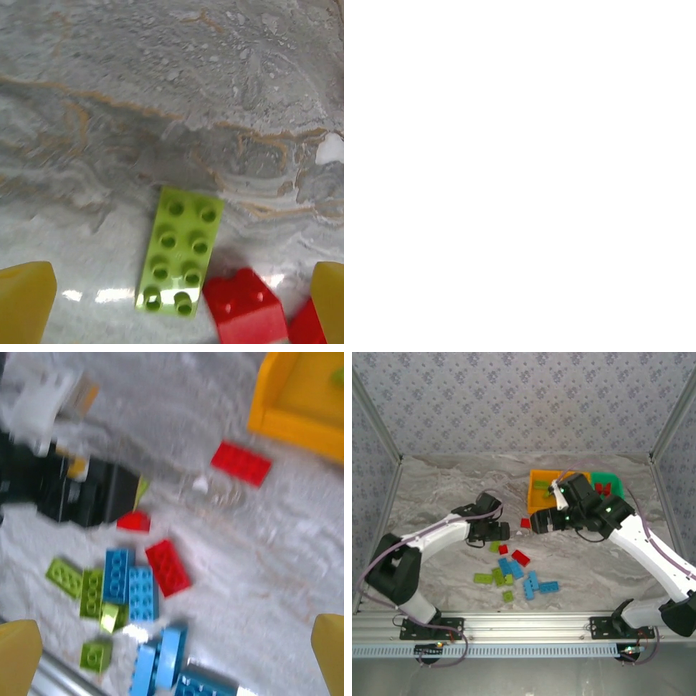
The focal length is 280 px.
Query: Quick one: depth of the oblong lime brick at pixel (180, 251)? Roughly is fine.
Result: 14 cm
Query: Is the point at (130, 314) nearer to the camera than the red brick at pixel (243, 307), or the other way round?
Result: the red brick at pixel (243, 307)
Query: Based on this photo, what's the distance between the point at (201, 131) and the red brick at pixel (243, 307)? Roughly is fine.
Result: 9 cm
Query: I want to know how far the point at (201, 131) is from the camera. Roughly is fine.
Result: 14 cm
Query: Need depth of the point at (97, 294) from the camera. Roughly is fine.
Result: 15 cm
Query: From where this photo was taken, how far away is the point at (81, 248)? Roughly is fine.
Result: 14 cm
Query: How far into the scene is the point at (95, 188), counting from the camera? Roughly is fine.
Result: 14 cm
